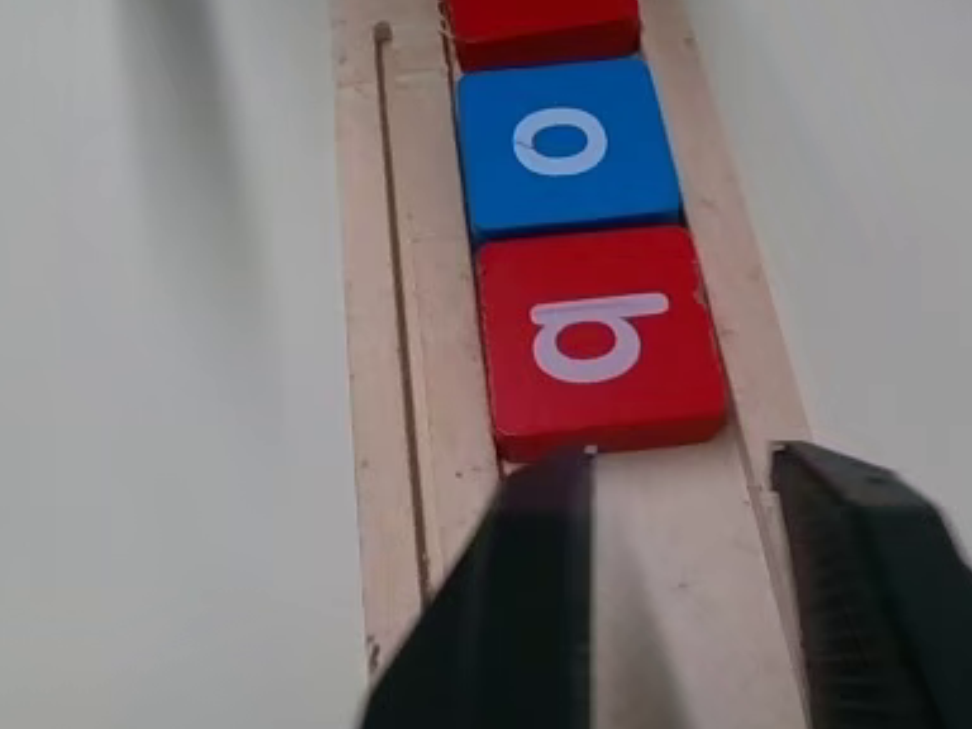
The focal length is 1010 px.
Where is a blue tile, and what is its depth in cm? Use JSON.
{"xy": [565, 150], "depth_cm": 15.2}
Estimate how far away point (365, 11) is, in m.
0.17
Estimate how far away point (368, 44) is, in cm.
16.8
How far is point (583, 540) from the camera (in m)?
0.08
